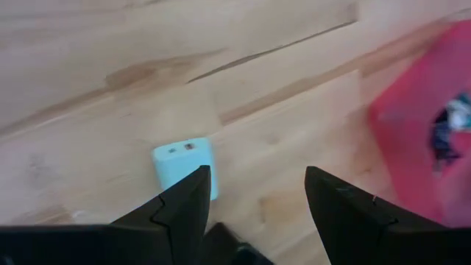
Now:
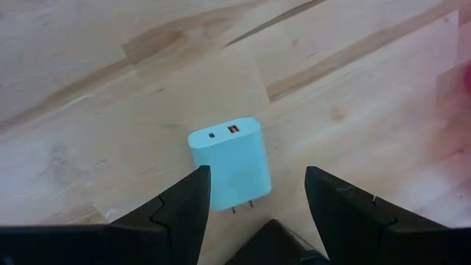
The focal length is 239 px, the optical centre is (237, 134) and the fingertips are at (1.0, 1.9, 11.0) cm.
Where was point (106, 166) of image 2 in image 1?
[78, 173]
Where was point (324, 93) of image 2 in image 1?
[263, 121]
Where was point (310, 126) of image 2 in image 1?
[252, 146]
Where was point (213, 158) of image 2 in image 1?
[172, 168]
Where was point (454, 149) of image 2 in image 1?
[364, 168]
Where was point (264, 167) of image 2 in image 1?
[213, 178]
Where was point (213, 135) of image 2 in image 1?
[174, 151]
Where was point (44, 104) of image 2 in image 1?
[29, 119]
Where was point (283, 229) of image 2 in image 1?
[228, 231]
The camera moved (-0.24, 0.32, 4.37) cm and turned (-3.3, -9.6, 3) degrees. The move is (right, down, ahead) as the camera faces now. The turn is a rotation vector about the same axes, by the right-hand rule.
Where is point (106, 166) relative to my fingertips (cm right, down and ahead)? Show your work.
In image 1: (78, 173)
Lens distortion: small
With the camera's turn undone = (78, 173) rotated by (3.3, 9.6, -3) degrees = (133, 163)
Parallax in x = 133 - 106 = 27 px
Pixels from centre = 133 - 237 = -104 px
Depth = (focal length · move right - pixels from centre · move ahead) / parallax = (239 · (-0.24) - (-104) · 4.37) / 27 = (-57.36 - (-454.48)) / 27 = 397.12 / 27 = 14.7 cm
Right of the camera = (x - centre x) · depth / focal length = (106 - 237) · 14.7 / 239 = -8.1 cm
Down from the camera = (y - centre y) · depth / focal length = (166 - 134) · 14.7 / 239 = 2.0 cm
From the fingertips = (right, down, depth) - fingertips = (-8.1, 2.0, 14.7) - (1.0, 1.9, 11.0) = (-9.1, 0.1, 3.7) cm
Between the fingers? no
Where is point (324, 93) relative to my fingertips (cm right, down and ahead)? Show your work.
In image 1: (263, 121)
Lens distortion: small
With the camera's turn undone = (263, 121) rotated by (3.3, 9.6, -3) degrees = (304, 104)
Parallax in x = 304 - 324 = -20 px
Pixels from centre = 304 - 237 = 67 px
Depth = (focal length · move right - pixels from centre · move ahead) / parallax = (239 · (-0.24) - 67 · 4.37) / (-20) = (-57.36 - 292.79) / (-20) = -350.15 / (-20) = 17.5 cm
Right of the camera = (x - centre x) · depth / focal length = (324 - 237) · 17.5 / 239 = 6.4 cm
Down from the camera = (y - centre y) · depth / focal length = (93 - 134) · 17.5 / 239 = -3.0 cm
From the fingertips = (right, down, depth) - fingertips = (6.4, -3.0, 17.5) - (1.0, 1.9, 11.0) = (5.4, -4.9, 6.5) cm
Between the fingers? no
